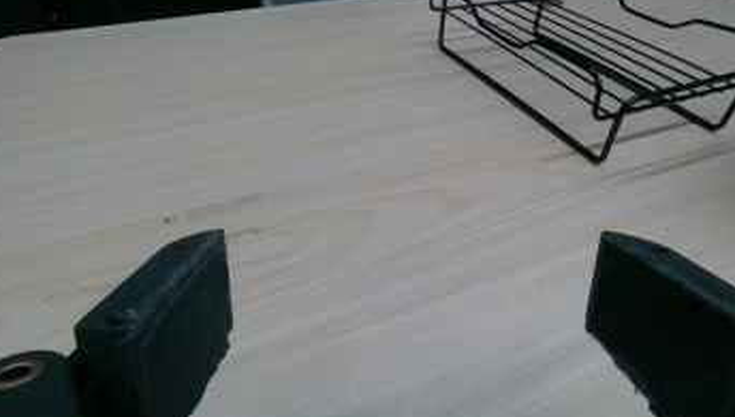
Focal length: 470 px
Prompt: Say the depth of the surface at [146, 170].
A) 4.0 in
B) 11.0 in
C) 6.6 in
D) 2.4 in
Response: B)

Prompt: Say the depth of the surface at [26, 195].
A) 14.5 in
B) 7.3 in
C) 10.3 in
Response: C)

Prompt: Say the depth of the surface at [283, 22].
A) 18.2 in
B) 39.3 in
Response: A)

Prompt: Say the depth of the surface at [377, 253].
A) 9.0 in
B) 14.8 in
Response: A)

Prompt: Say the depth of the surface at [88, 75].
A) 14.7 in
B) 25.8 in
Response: A)

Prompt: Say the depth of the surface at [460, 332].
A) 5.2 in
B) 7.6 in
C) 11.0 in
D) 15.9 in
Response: B)

